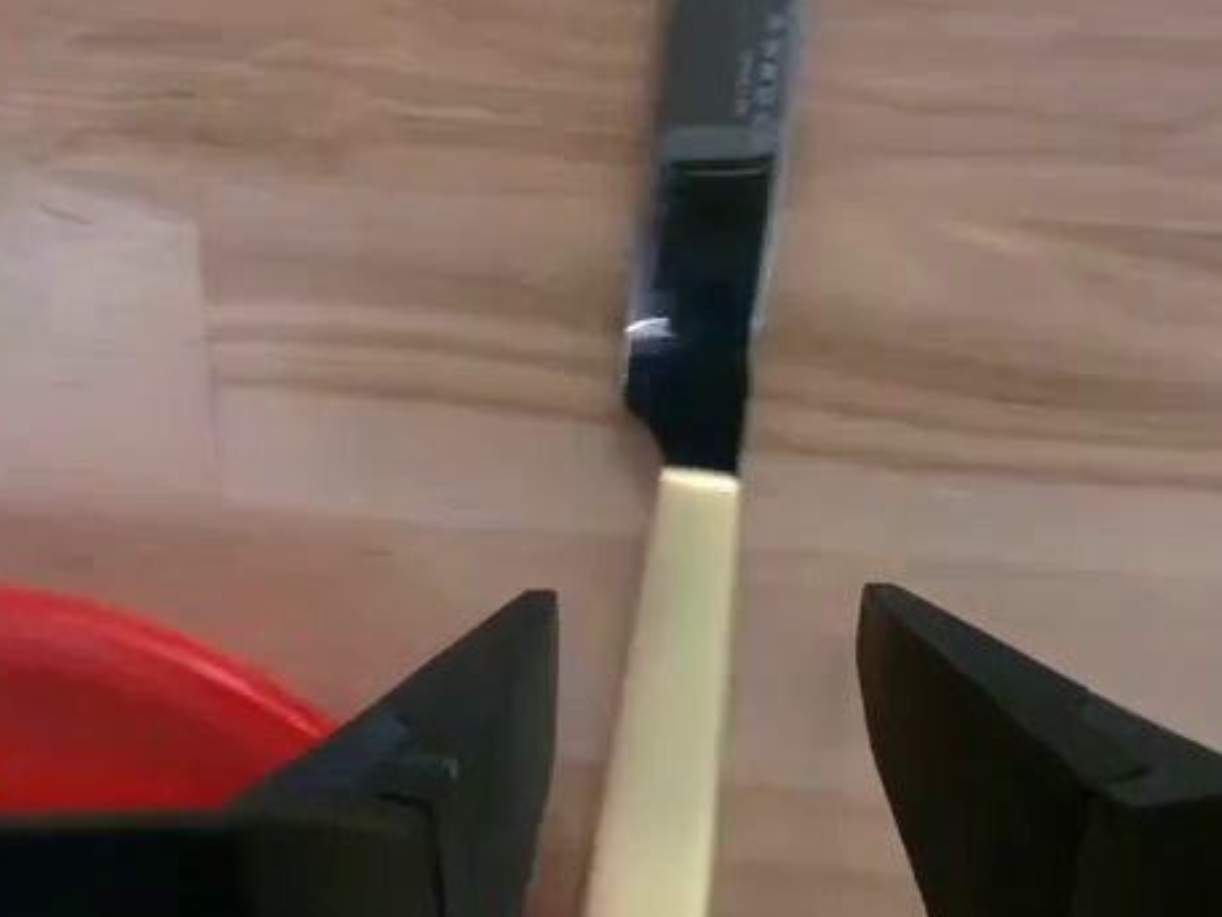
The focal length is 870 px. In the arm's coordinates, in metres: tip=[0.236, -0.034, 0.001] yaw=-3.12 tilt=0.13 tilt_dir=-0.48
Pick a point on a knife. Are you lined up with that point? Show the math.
Knife: pixel (672, 605)
Going straight down, the gripper lands at: (710, 588)
Offset right in the image ≈ -0.005 m
Offset up in the image ≈ -0.003 m
Image right, in the arm's axes = (cos(yaw), sin(yaw)) = (cos(-3.12), sin(-3.12)) = (-1.000, -0.022)
Image up, in the arm's axes = (-sin(yaw), cos(yaw)) = (0.022, -1.000)
Move = offset right × image right + offset up × image up = -0.005 × (-1.000, -0.022) + (-0.003) × (0.022, -1.000) = (0.005, 0.003) m
New position = tip + move = (0.236, -0.034) + (0.005, 0.003) = (0.241, -0.031) m
Distance to move = √(0.005² + 0.003²) = 0.006 m
Lined up (within 0.02 m)? 0.006 < 0.02, so yes
